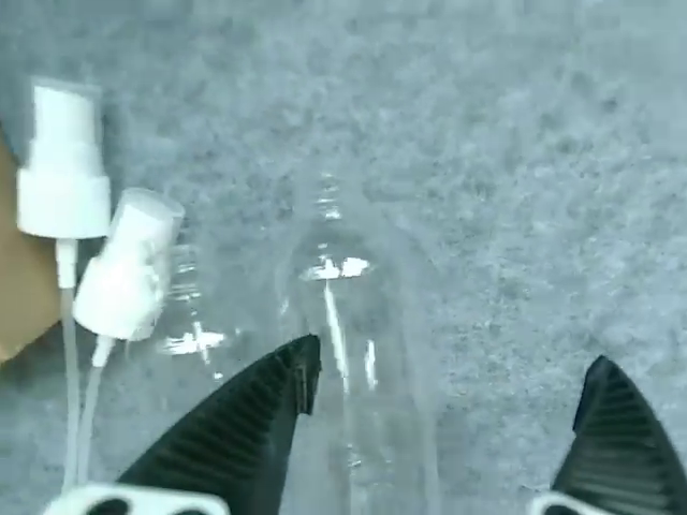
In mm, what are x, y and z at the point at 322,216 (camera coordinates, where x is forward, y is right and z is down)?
(148, -10, -13)

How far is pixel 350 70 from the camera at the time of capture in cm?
13.5

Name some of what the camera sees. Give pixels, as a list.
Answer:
- clear bottle (354, 355)

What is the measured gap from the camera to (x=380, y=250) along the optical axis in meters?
0.15

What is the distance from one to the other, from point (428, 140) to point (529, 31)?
39 mm

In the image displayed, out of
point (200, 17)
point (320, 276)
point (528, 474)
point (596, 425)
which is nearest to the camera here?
point (596, 425)

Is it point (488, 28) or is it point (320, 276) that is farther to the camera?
point (320, 276)

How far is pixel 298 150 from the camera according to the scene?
5.60 inches

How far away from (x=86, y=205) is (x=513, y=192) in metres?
0.12

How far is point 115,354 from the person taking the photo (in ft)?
0.54

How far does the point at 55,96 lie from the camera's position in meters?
0.13

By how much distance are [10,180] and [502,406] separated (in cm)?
17.0

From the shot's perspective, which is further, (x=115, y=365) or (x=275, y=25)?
(x=115, y=365)

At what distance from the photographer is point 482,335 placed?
6.33 inches

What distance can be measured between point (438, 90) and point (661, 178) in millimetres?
72

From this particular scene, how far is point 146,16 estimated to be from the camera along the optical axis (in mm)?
132

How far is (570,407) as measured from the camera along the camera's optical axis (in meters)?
0.17

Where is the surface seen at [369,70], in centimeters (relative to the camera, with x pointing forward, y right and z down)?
(13.5, 0.4, -5.2)
